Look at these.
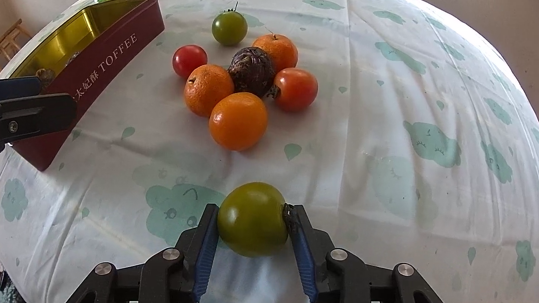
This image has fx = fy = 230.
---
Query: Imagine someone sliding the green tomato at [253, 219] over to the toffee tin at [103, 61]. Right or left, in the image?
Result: left
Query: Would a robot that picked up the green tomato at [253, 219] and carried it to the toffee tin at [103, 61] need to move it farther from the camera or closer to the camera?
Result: farther
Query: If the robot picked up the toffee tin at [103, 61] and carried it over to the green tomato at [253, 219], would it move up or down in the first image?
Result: down
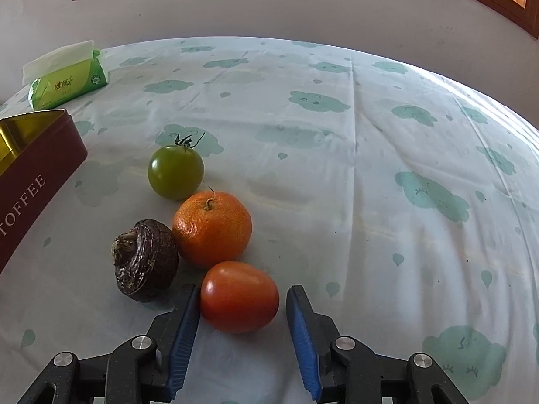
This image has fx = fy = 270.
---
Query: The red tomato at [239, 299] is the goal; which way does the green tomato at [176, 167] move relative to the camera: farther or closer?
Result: closer
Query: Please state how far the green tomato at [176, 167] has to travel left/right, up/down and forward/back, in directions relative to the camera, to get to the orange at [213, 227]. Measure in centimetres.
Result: right: 2.6 centimeters / down: 3.5 centimeters / back: 3.2 centimeters
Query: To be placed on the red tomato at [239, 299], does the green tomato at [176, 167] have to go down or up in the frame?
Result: down
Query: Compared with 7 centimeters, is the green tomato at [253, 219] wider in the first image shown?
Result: no
